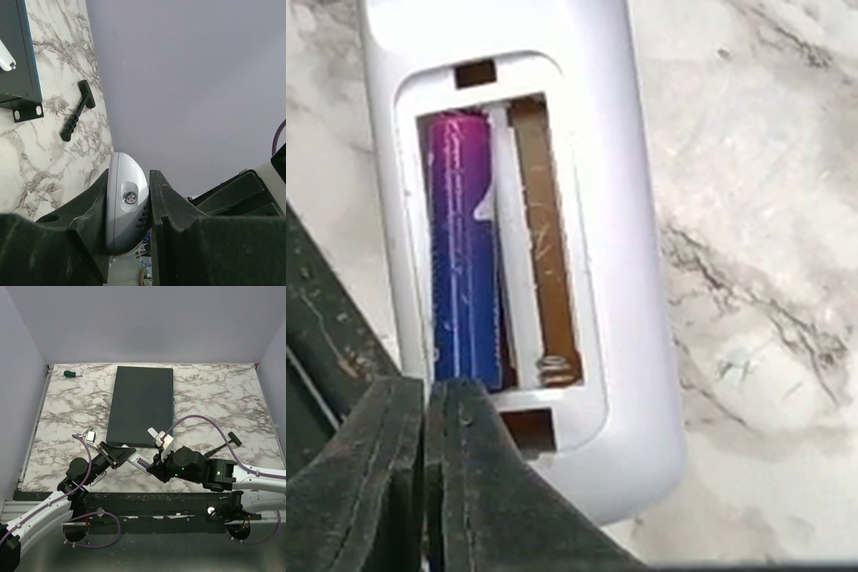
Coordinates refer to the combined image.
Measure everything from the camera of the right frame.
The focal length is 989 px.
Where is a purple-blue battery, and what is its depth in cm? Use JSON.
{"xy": [462, 256], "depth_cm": 15.1}
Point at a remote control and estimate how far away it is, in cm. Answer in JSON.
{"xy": [628, 294], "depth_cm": 15.1}
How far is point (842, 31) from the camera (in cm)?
31.8
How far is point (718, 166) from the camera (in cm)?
31.9
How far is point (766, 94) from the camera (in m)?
0.320
